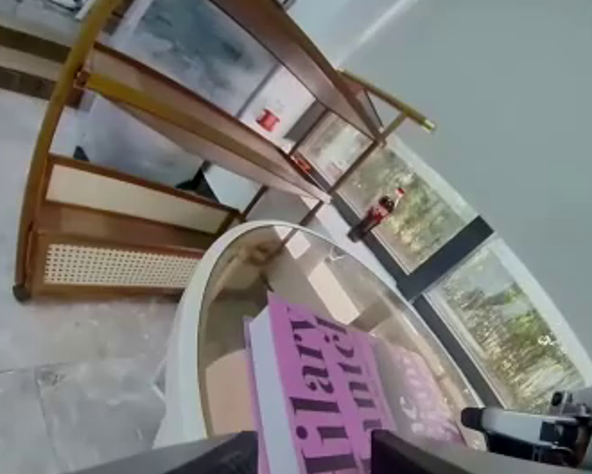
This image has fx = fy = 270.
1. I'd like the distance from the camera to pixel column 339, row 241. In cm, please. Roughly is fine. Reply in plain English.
Measured from the camera, pixel column 339, row 241 is 83 cm away.
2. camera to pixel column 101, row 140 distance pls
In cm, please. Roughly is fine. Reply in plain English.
In camera coordinates, pixel column 101, row 140 has a depth of 91 cm.
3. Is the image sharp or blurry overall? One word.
Blurry
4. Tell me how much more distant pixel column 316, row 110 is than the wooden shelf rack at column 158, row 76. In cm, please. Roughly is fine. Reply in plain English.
Compared with the wooden shelf rack at column 158, row 76, pixel column 316, row 110 is farther from the lens by 73 cm.
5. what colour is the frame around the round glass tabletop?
white
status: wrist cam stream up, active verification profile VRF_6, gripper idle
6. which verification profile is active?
VRF_6
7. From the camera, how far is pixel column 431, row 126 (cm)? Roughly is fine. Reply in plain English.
From the look of it, pixel column 431, row 126 is 68 cm from the camera.
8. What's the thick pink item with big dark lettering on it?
a book
